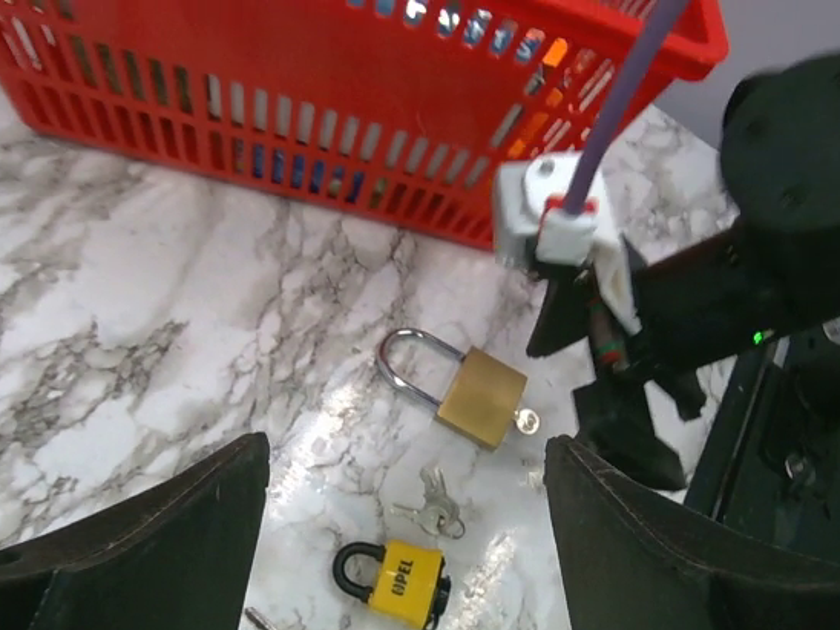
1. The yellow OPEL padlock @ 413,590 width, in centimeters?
4.2 cm
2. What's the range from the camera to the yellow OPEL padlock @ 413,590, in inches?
13.9 in
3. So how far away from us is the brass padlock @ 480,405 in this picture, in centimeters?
43.5 cm
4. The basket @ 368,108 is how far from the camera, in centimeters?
37.8 cm
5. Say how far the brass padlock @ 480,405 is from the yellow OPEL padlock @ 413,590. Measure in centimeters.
14.1 cm
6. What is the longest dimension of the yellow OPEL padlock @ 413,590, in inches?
2.8 in
